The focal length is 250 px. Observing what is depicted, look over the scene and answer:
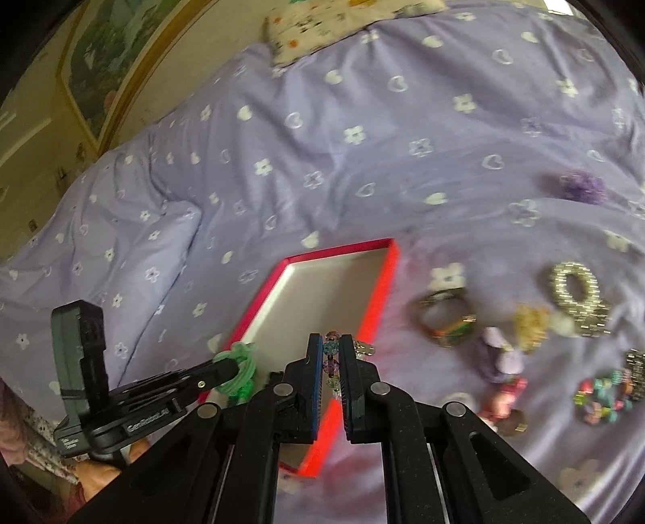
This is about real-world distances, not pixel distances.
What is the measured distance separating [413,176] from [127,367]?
2.702ft

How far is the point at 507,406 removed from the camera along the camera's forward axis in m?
0.134

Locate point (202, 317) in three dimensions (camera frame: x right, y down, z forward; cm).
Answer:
(-25.8, 8.5, 46.5)

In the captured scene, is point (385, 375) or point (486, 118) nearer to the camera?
point (385, 375)

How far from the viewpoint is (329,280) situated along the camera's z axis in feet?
1.200

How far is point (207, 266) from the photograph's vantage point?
617mm

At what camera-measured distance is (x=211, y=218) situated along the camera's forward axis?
0.710 meters

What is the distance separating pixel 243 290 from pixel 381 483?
1.315ft

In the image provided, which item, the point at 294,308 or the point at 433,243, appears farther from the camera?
the point at 294,308

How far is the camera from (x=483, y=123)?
338 mm

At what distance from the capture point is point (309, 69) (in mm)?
418

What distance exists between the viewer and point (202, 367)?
0.603 ft

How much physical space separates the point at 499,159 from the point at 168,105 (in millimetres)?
1172

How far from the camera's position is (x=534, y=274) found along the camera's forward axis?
19.3cm

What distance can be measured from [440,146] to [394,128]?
0.341 feet

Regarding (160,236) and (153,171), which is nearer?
(160,236)

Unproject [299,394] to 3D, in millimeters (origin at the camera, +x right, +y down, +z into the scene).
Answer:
(-10, 41, 80)

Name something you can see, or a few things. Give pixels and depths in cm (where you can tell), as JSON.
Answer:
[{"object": "scattered jewelry", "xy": [524, 346], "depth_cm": 15.8}, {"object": "cream patterned pillow", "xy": [346, 24]}]
